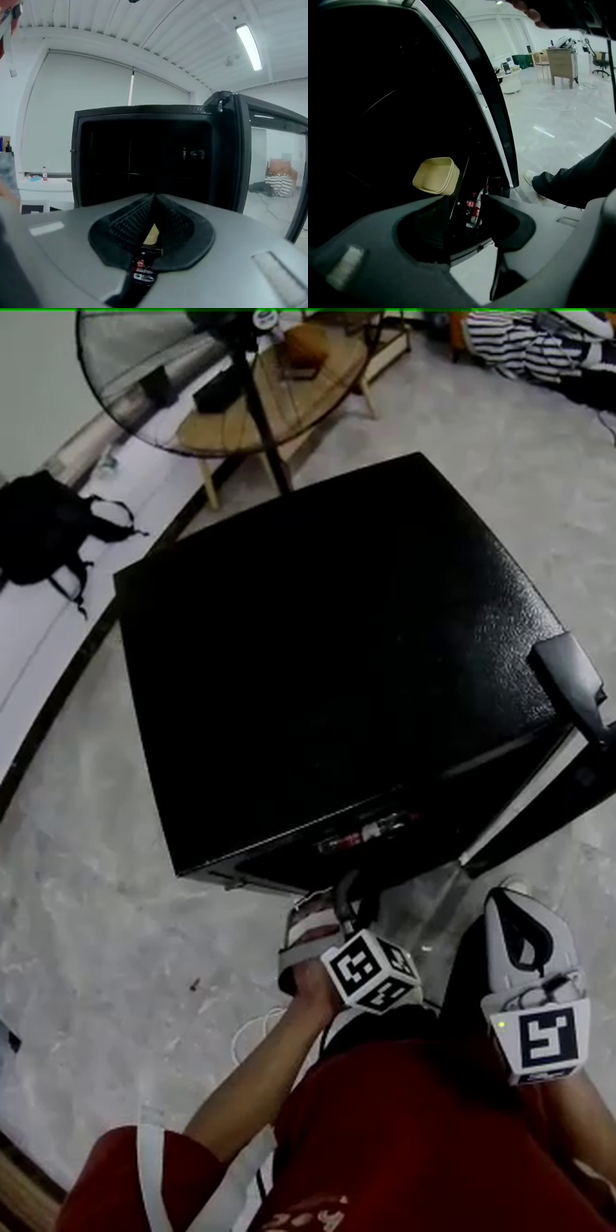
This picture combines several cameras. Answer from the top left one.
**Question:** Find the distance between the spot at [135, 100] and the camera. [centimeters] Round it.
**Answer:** Roughly 188 centimeters

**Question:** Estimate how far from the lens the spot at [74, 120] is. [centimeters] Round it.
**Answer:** Roughly 24 centimeters

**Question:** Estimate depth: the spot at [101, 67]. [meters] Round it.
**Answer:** Roughly 1.40 meters

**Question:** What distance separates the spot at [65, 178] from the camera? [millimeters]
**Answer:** Roughly 1379 millimeters

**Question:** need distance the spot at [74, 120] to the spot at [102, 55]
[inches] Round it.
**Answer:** Roughly 84 inches

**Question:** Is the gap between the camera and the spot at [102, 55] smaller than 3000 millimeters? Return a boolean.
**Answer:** True

